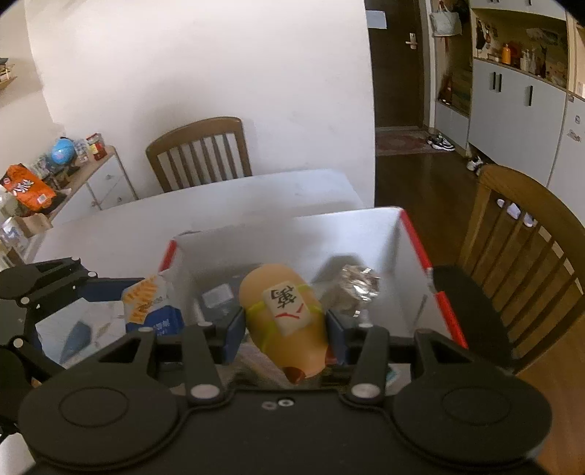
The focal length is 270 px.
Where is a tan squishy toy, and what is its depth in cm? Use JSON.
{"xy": [285, 319], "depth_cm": 13.1}
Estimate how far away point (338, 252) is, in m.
0.332
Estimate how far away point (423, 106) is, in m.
2.411
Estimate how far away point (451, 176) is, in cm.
188.8
